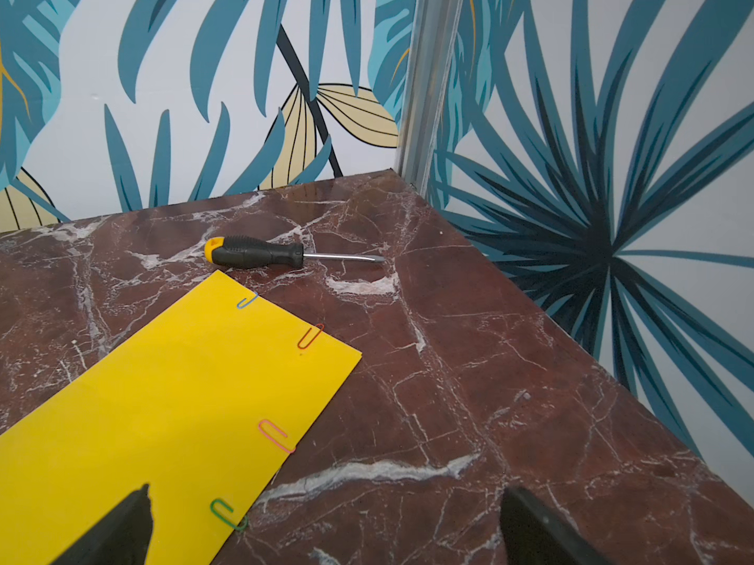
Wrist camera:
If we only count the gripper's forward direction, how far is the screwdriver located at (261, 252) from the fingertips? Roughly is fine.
around 24 cm
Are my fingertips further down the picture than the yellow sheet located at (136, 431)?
yes
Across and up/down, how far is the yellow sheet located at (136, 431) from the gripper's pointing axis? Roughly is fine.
left by 12 cm / down by 7 cm
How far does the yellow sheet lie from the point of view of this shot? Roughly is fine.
around 22 cm
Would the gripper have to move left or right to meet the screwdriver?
left
